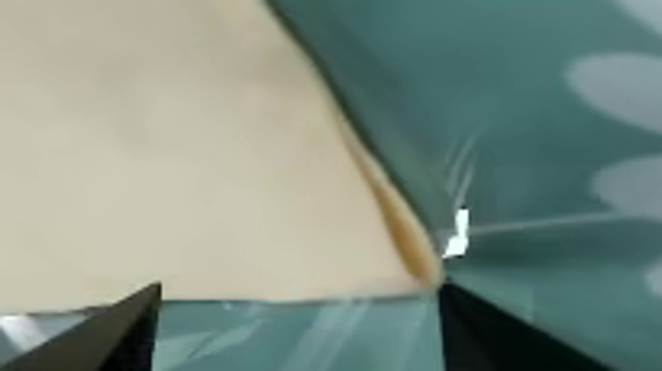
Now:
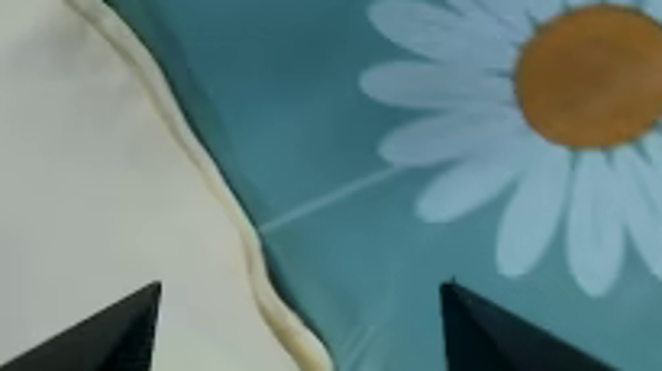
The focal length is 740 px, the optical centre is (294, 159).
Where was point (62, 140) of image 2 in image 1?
[53, 74]
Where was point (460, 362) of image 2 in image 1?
on the gripper
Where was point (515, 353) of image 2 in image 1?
on the gripper
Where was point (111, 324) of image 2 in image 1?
on the gripper
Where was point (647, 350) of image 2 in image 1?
out of view
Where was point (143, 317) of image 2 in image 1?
on the gripper
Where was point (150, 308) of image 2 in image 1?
on the gripper
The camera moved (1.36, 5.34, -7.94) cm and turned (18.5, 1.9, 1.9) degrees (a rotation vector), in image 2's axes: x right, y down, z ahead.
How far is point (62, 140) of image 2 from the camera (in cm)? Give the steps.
Same point in image 1: (53, 74)
Lens distortion: small
Corrected for the turn = (53, 74) rotated by (-18.5, -1.9, -1.9) degrees = (22, 325)
Parallax in y = 325 − 140 = 185 px
Pixels from centre = 325 − 159 = 166 px
Depth = (focal length × move down − pixels from centre × move ahead) / parallax = (740 × 5.34 − 166 × (-7.94)) / 185 = (3951.6 − (-1318.04)) / 185 = 5269.64 / 185 = 28.5 cm
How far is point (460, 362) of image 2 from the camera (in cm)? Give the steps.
Same point in image 1: it moves with the camera, so can't triangulate
Depth ≈ 18.0 cm
